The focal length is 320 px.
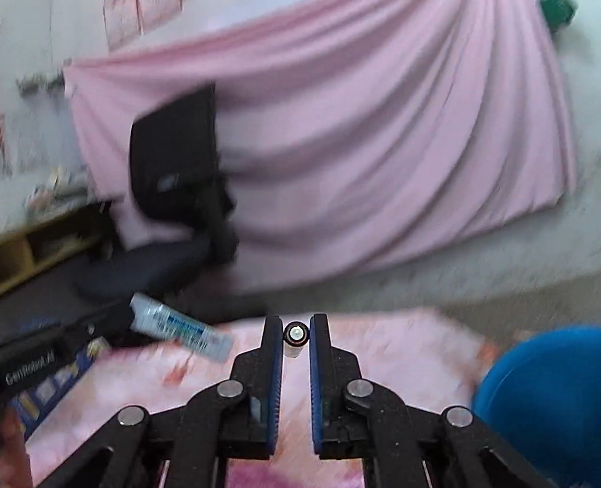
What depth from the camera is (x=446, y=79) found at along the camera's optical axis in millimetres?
864

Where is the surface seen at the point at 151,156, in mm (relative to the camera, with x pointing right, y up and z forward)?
(-522, 310, 1012)

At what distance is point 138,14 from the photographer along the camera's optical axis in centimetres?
96.3

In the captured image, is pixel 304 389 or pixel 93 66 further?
pixel 93 66

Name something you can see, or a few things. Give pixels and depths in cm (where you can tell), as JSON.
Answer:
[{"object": "packet", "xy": [179, 326], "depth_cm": 21.3}, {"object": "blue bin", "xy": [591, 415]}, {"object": "little green battery", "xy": [296, 333], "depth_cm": 12.0}]

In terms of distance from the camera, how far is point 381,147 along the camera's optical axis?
0.968 m

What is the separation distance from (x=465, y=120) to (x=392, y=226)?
1.405 feet

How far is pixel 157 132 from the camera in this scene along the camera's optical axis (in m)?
0.995

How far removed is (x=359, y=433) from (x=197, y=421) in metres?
0.039

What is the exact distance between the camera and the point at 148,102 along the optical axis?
1.032 metres

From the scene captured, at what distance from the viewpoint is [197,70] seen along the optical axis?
947 millimetres

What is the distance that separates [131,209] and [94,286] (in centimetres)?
47.2

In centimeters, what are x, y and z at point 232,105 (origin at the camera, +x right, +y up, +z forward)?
(-23.0, 47.3, 100.6)

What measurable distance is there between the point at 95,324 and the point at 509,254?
1273mm

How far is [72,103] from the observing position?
99.0 centimetres

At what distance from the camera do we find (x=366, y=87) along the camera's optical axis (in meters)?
0.912

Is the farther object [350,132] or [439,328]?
[350,132]
